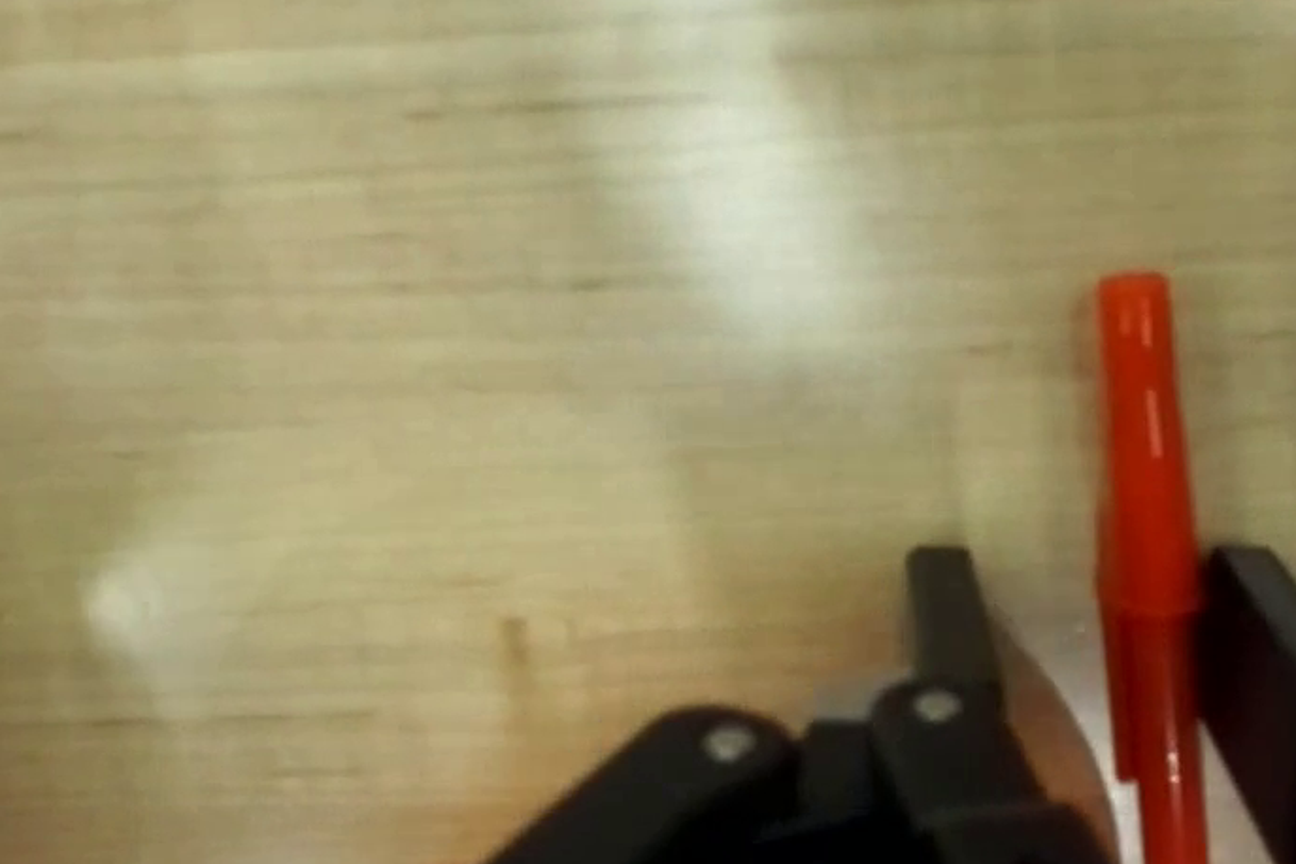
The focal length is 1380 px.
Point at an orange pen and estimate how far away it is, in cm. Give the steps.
Location: (1146, 476)
Edges: (1101, 621), (1194, 616)
Apparent size = √((1194 − 1101)² + (621 − 616)²) = 93 px
Real size ≈ 1.1 cm
Depth = focal length × real size ÷ apparent size = 1380 × 1.1 ÷ 93 = 16.3 cm
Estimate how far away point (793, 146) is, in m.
0.154
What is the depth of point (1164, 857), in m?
0.171
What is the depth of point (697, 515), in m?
0.167
